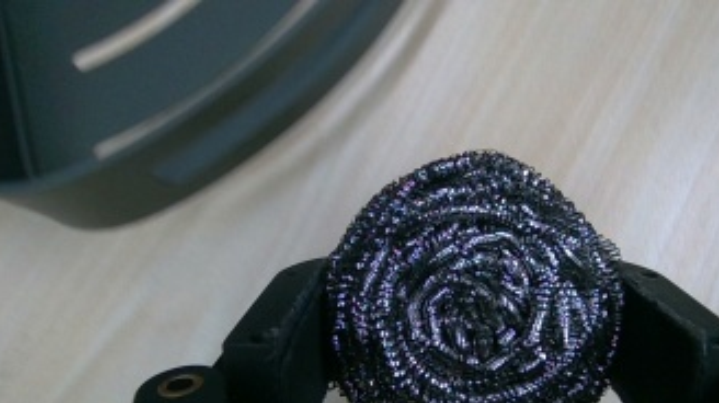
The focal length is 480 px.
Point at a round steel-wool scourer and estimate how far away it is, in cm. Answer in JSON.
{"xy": [472, 279], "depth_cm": 6.9}
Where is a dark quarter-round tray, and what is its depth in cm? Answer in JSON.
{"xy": [123, 93], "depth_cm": 18.0}
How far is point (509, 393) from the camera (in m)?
0.069
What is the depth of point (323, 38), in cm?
15.2
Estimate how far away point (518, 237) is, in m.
0.070
